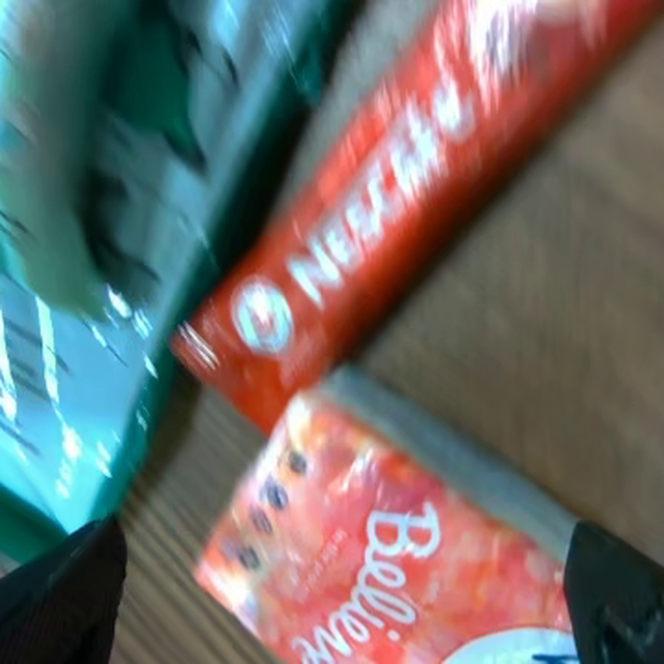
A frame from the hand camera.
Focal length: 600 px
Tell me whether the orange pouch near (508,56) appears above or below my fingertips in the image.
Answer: above
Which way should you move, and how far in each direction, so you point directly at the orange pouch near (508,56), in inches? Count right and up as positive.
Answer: (1.1, 2.8)
